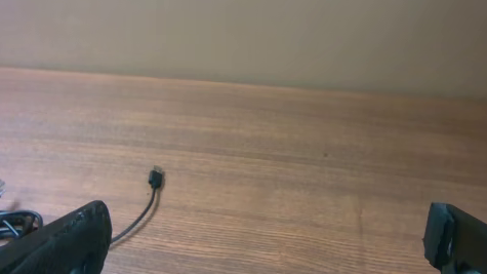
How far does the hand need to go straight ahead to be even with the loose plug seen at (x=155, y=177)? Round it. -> 23 cm.
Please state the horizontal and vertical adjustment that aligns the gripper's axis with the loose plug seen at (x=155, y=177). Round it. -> 14 cm to the left and 17 cm down.
